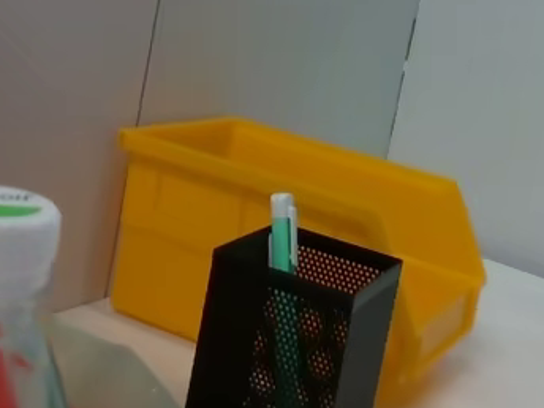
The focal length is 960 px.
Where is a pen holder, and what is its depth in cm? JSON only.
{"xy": [293, 342], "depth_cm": 43.3}
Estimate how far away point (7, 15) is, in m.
0.522
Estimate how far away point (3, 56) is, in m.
0.527
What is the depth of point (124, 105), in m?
0.624
